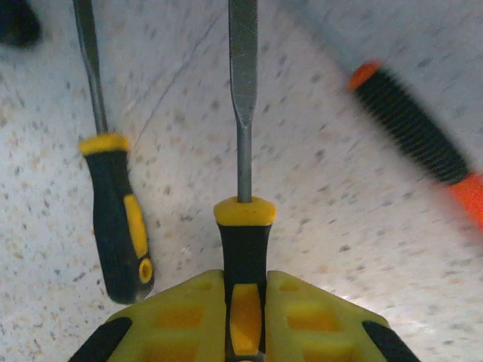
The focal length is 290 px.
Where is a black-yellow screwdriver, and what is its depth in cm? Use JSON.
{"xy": [119, 229], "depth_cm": 10.0}
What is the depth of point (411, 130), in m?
0.088
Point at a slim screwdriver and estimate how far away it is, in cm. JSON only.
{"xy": [381, 93], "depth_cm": 8.8}
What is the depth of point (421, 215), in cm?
10.2
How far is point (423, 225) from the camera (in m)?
0.103
